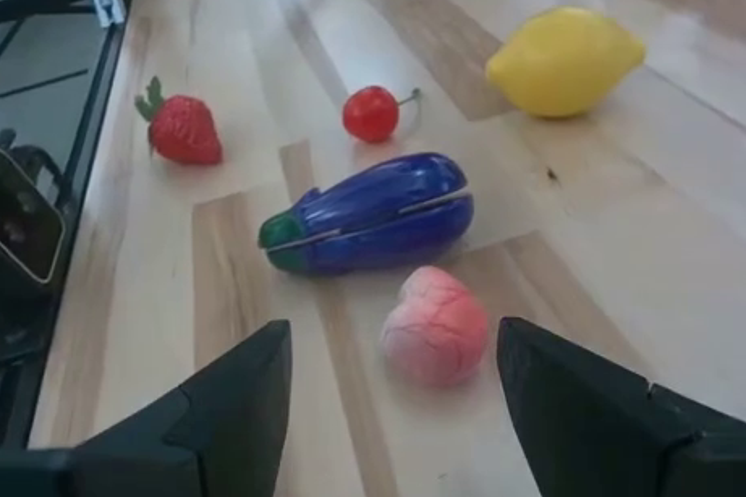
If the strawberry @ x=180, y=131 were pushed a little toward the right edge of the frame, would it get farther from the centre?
no
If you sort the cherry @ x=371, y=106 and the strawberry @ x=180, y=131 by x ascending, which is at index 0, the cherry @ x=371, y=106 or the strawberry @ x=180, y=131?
the strawberry
